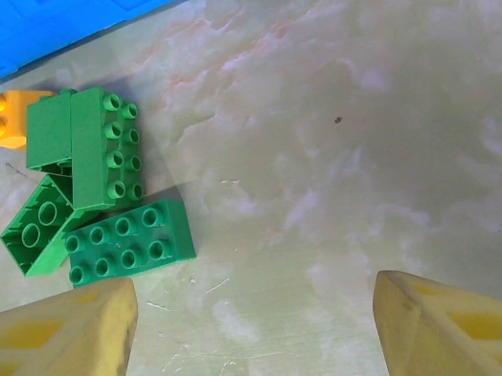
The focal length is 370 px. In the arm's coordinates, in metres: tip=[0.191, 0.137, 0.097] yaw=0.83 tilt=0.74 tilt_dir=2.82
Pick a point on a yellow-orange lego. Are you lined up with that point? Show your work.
Yellow-orange lego: pixel (6, 127)
Where the gripper would land if it went straight down: (321, 264)
Gap right in the image ≈ -0.173 m
Gap up in the image ≈ 0.079 m
Image right, in the arm's axes = (cos(yaw), sin(yaw)) = (cos(0.83), sin(0.83)) = (0.675, 0.738)
Image up, in the arm's axes = (-sin(yaw), cos(yaw)) = (-0.738, 0.675)
Move = gap right · image right + gap up · image up = -0.173 · (0.675, 0.738) + 0.079 · (-0.738, 0.675) = (-0.175, -0.074) m
Goal = tip + move = (0.191, 0.137) + (-0.175, -0.074) = (0.016, 0.063) m
Length of the move = √((-0.175)² + (-0.074)²) = 0.190 m
Lined up (within 0.02 m)? 0.190 ≥ 0.02, so no
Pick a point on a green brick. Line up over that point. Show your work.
Green brick: pixel (148, 237)
Where the gripper would land if it went straight down: (321, 264)
Gap right in the image ≈ -0.082 m
Gap up in the image ≈ 0.014 m
Image right, in the arm's axes = (cos(yaw), sin(yaw)) = (cos(0.83), sin(0.83)) = (0.675, 0.738)
Image up, in the arm's axes = (-sin(yaw), cos(yaw)) = (-0.738, 0.675)
Move = gap right · image right + gap up · image up = -0.082 · (0.675, 0.738) + 0.014 · (-0.738, 0.675) = (-0.066, -0.051) m
Goal = tip + move = (0.191, 0.137) + (-0.066, -0.051) = (0.125, 0.086) m
Length of the move = √((-0.066)² + (-0.051)²) = 0.083 m
Already lined up (within 0.02 m)? 0.083 ≥ 0.02, so no
